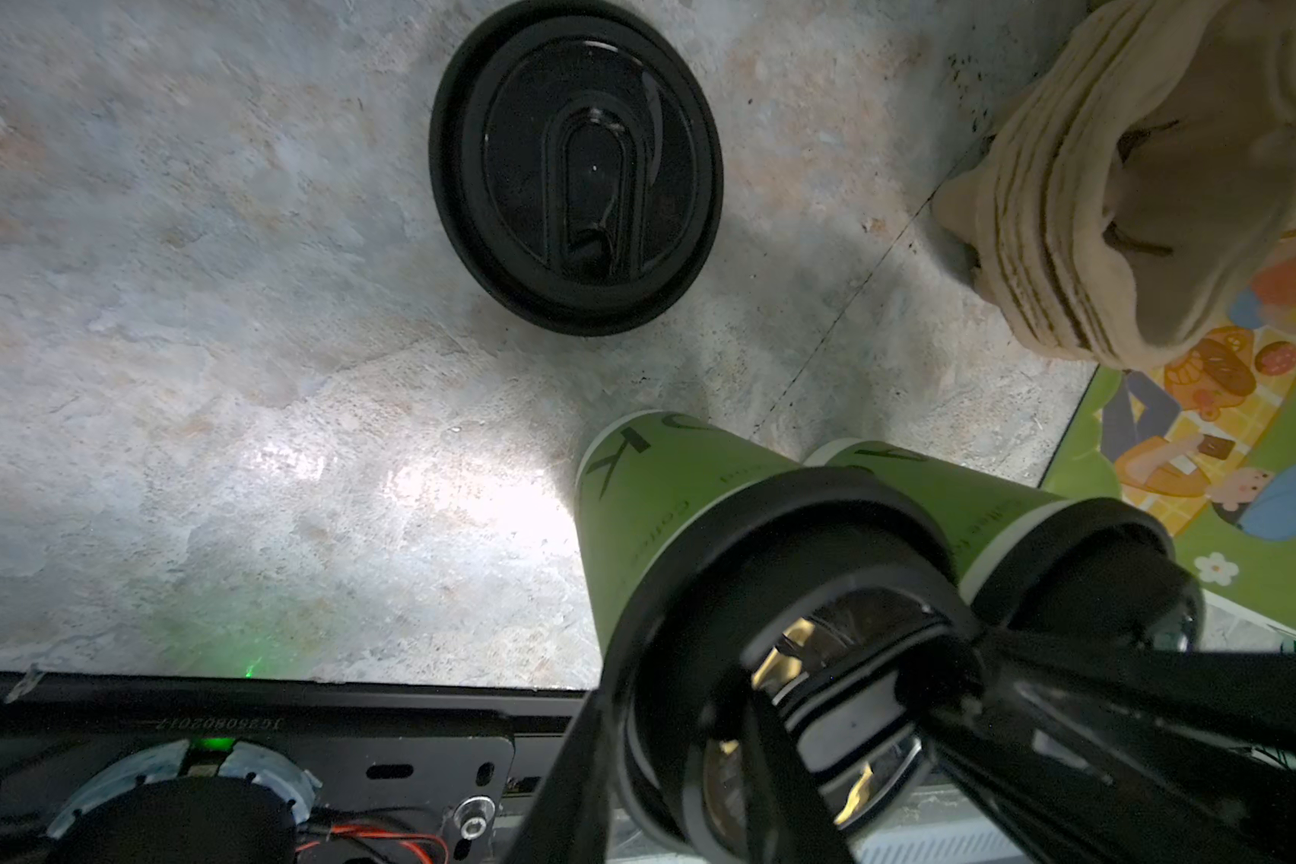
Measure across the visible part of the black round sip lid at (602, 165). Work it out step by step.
Actual span ≈ 8.4 cm
Edges: (430, 165), (721, 165)
Span in pixels = 721 - 430 = 291 px
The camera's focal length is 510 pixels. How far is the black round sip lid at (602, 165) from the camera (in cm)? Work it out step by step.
Distance from the camera = focal length * actual span / span in pixels = 510 * 8.4 / 291 = 14.7 cm
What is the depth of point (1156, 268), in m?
0.199
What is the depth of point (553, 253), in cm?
14.4
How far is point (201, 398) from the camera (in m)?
0.150
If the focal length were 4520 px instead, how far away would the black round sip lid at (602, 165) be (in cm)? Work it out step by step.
Distance from the camera = focal length * actual span / span in pixels = 4520 * 8.4 / 291 = 130.5 cm
